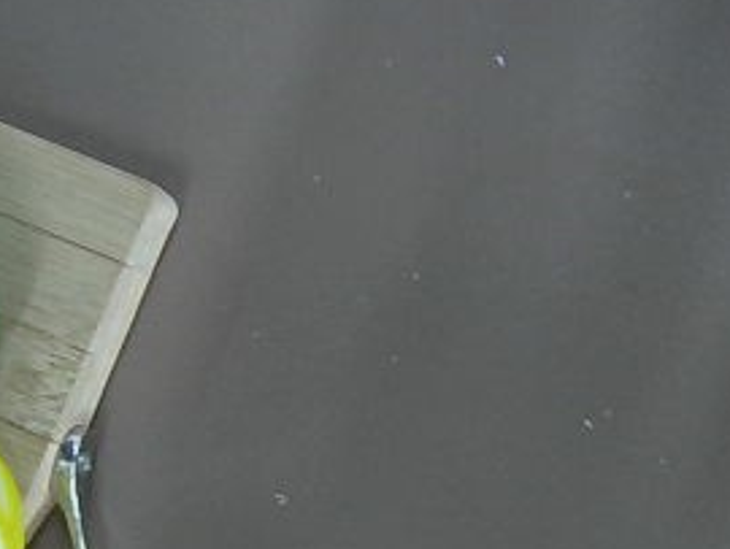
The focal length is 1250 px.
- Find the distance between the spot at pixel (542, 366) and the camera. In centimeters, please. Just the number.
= 29
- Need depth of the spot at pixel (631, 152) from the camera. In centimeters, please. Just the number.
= 30
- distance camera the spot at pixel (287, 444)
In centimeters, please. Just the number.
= 30
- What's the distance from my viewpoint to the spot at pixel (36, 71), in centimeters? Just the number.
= 32
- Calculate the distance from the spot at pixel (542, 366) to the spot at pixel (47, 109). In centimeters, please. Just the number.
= 14
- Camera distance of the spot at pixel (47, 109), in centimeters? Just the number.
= 32
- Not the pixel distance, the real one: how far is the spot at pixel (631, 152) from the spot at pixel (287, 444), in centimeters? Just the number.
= 11
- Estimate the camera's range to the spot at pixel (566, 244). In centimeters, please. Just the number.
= 30
